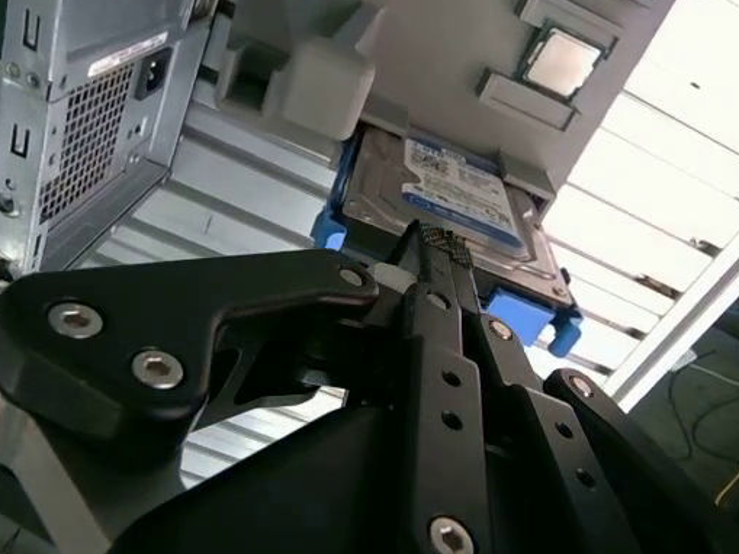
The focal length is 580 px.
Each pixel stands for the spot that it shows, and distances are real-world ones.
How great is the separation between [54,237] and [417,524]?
0.26 m

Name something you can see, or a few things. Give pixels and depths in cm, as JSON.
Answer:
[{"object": "disk", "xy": [455, 193], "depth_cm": 27.9}]

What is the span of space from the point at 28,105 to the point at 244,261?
5.28 inches

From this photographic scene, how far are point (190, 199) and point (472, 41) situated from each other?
20.8 centimetres

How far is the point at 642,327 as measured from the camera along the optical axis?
0.42m

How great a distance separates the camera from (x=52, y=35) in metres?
0.18

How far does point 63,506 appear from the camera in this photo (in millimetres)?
68

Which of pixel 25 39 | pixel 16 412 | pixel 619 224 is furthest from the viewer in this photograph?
pixel 619 224

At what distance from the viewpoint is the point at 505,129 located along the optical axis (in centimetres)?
34.3

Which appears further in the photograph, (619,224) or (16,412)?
(619,224)

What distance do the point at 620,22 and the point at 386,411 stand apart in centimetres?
30.0

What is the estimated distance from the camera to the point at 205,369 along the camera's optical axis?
7.6 cm

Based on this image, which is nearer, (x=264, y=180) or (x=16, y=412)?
(x=16, y=412)

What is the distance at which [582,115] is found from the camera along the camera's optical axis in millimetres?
333

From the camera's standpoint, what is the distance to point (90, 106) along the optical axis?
0.844 ft

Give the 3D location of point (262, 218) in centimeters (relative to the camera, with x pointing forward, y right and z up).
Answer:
(39.7, -7.3, 4.0)

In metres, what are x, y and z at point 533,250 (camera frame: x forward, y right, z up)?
(0.258, 0.074, 0.012)

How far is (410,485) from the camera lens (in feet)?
0.22
